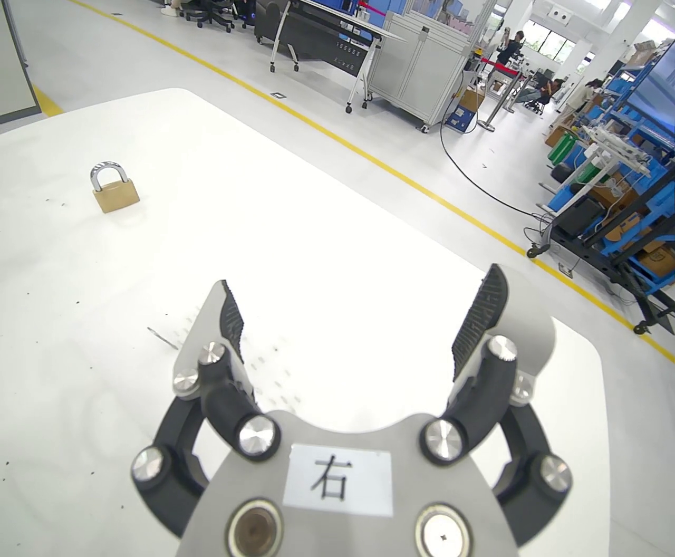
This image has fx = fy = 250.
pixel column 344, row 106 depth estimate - 257.4 cm.
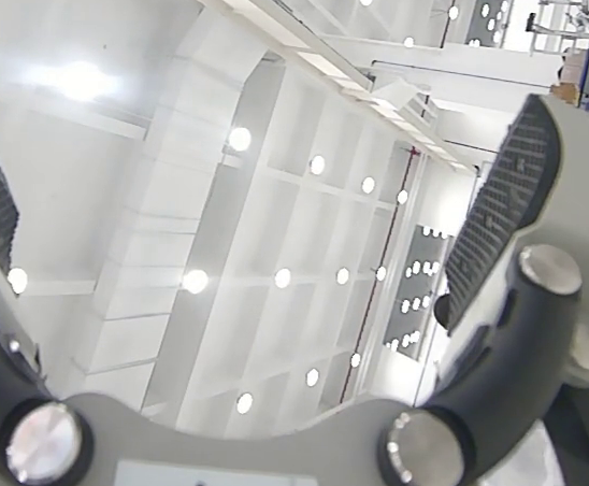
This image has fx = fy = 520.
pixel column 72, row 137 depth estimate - 526.2 cm.
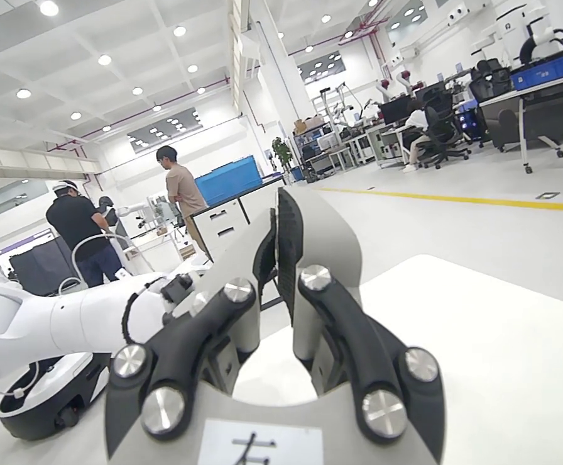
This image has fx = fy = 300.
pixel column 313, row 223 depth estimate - 10.4 cm.
